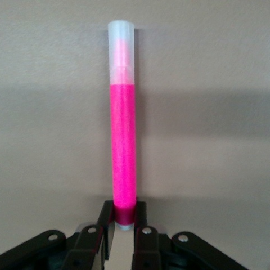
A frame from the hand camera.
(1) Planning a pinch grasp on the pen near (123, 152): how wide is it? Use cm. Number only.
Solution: 1.5
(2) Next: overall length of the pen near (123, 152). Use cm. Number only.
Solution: 12.9
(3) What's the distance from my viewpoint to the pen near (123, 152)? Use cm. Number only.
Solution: 13.5
